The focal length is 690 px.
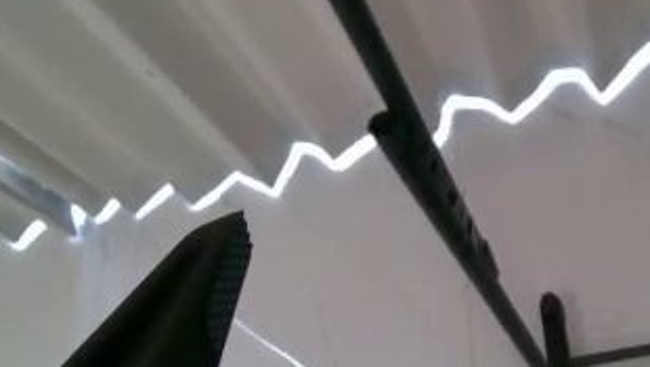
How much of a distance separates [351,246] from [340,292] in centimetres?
10.1

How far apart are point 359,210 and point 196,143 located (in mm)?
400

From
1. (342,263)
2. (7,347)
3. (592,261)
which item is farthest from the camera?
(7,347)

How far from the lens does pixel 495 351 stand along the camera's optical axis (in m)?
1.130

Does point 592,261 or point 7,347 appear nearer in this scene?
point 592,261

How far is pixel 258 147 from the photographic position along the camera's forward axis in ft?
5.139

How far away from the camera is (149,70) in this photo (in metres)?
1.396

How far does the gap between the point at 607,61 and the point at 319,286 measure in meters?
0.724

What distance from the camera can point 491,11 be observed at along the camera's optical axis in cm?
125.1

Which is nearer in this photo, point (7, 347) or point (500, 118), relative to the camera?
point (500, 118)

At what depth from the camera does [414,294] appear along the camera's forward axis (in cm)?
126.5

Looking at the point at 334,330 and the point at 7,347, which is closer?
the point at 334,330

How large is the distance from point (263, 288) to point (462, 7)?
674 mm

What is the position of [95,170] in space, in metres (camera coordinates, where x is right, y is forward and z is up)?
(-0.497, 1.643, 0.022)

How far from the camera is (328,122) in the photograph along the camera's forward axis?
151.6 cm

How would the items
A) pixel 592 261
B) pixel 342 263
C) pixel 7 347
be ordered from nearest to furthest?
1. pixel 592 261
2. pixel 342 263
3. pixel 7 347

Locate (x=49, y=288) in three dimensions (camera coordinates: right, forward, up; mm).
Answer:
(-621, 1688, -247)

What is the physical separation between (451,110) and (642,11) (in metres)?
0.423

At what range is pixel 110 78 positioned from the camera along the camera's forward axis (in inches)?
56.15

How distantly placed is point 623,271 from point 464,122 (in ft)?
1.552

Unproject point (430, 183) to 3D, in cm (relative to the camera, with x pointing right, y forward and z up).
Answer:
(8.5, 53.4, 0.0)

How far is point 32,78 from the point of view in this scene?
143.5 cm

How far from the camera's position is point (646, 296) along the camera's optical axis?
106.2 centimetres
